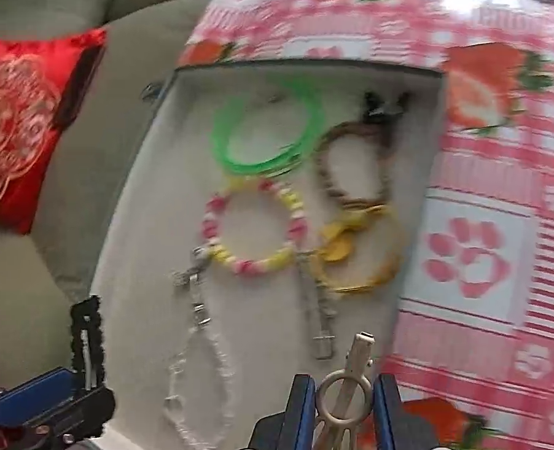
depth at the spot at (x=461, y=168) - 20 centimeters
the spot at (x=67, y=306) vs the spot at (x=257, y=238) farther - the spot at (x=67, y=306)
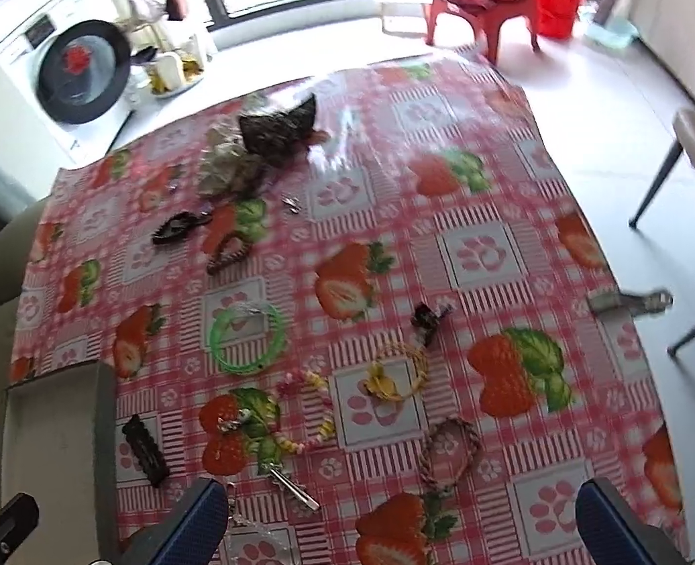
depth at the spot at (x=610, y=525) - 7 centimeters
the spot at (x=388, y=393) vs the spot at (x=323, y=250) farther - the spot at (x=323, y=250)
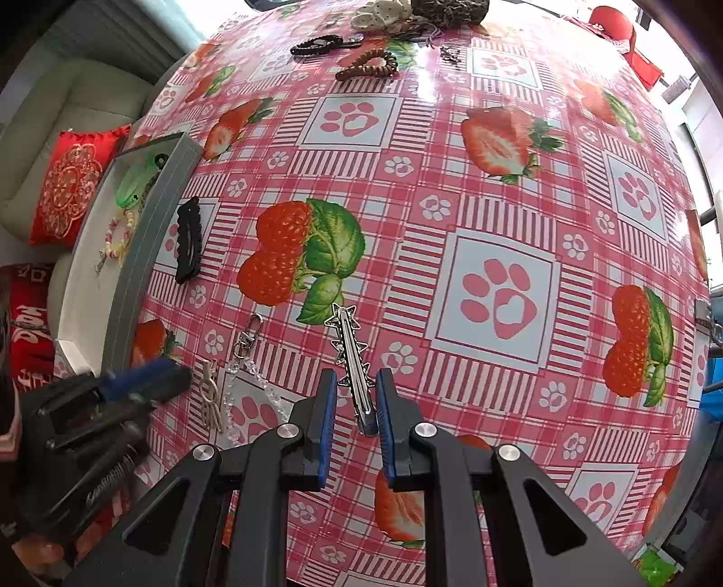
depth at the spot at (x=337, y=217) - 17 centimeters
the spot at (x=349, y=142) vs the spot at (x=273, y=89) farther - the spot at (x=273, y=89)
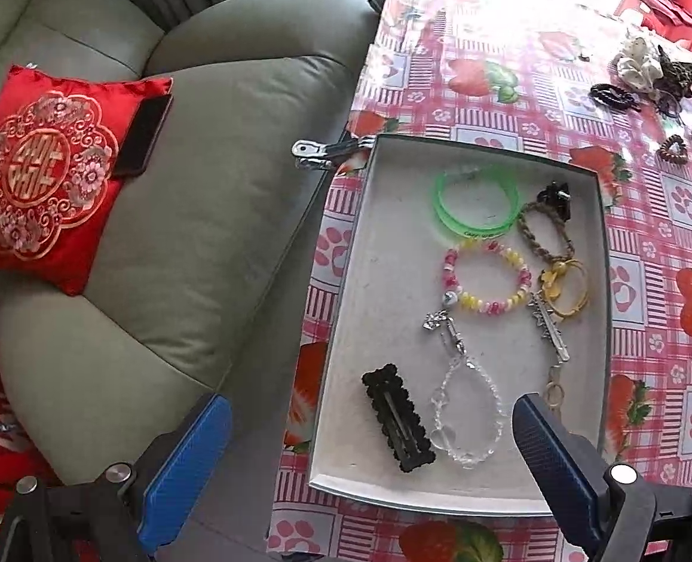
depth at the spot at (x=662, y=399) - 23 centimeters
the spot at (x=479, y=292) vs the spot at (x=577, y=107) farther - the spot at (x=577, y=107)
